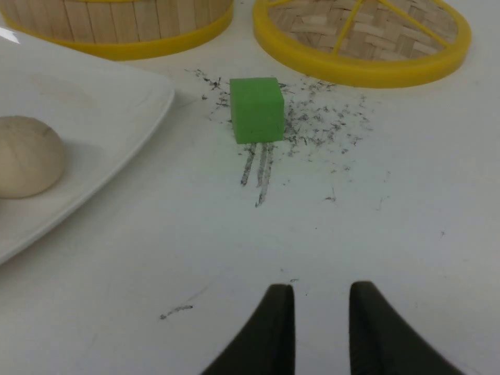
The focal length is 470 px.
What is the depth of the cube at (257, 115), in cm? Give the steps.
True span ≈ 4.6 cm
Edge pixels: (256, 78), (259, 142)
Span in pixels = √((259 - 256)² + (142 - 78)²) = 64 px
Depth = focal length × true span / span in pixels = 470 × 4.6 / 64 = 33.8 cm
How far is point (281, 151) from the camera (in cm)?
34.2
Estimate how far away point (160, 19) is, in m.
0.41
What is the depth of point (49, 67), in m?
0.38
